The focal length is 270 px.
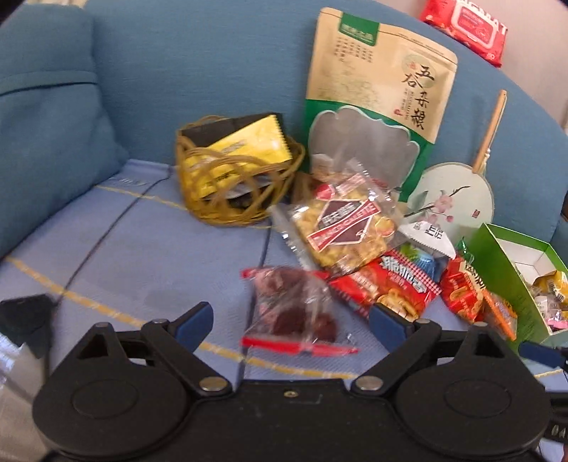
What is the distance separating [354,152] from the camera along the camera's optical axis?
27.5 centimetres

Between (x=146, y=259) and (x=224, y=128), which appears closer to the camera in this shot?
(x=146, y=259)

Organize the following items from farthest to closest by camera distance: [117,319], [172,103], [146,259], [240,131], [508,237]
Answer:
[508,237] → [172,103] → [240,131] → [146,259] → [117,319]

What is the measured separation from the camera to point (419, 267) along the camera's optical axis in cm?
27.8

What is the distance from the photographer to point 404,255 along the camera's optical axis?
29.4cm

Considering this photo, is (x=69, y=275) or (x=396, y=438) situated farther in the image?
(x=69, y=275)

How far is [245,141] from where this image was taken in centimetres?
23.3

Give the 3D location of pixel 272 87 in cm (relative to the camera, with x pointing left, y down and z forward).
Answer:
(2.5, -20.1, 29.8)

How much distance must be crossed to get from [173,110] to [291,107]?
166 millimetres

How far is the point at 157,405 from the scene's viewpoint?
0.152 feet

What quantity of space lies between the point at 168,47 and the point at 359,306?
40.9 centimetres

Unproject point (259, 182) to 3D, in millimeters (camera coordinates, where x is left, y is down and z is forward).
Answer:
(31, -59, 250)

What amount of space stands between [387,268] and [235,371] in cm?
17.0

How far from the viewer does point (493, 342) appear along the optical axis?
0.069m

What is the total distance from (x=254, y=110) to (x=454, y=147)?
296mm

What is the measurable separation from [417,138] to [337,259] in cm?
18.8

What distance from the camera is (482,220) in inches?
14.47

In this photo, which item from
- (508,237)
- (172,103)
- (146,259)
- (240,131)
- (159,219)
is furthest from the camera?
(508,237)

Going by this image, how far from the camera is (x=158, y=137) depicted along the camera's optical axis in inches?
12.90

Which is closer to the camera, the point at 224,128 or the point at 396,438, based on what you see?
the point at 396,438

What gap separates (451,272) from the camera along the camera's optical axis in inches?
10.45

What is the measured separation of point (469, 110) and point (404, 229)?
0.232 m

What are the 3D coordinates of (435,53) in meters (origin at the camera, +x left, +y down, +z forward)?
(-0.190, -0.249, 0.240)
